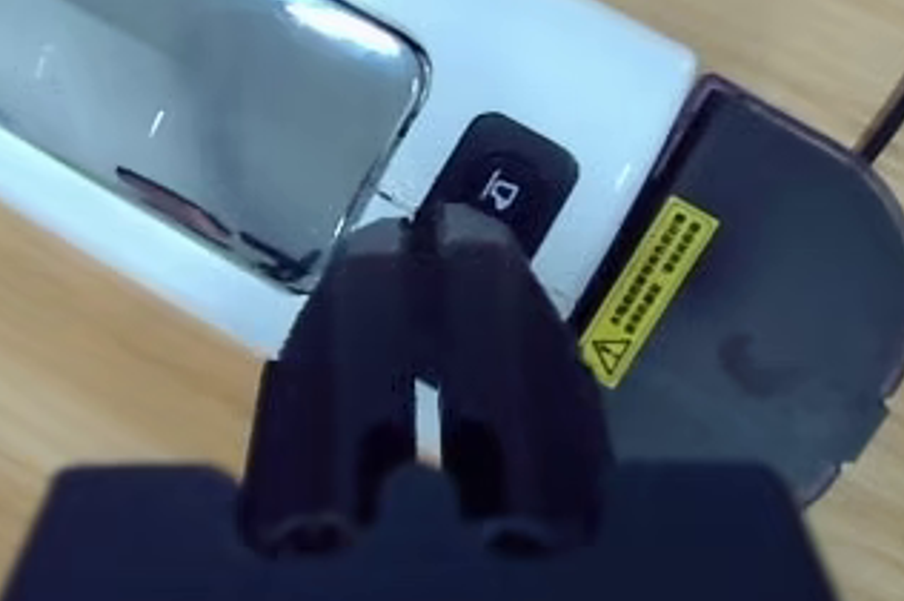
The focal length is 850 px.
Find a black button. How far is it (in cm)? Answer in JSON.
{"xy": [516, 176], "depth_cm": 14.3}
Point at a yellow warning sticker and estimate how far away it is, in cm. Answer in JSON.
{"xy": [682, 233], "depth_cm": 19.0}
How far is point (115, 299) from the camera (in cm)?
40.0
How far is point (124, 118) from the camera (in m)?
0.154
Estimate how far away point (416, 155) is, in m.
0.145
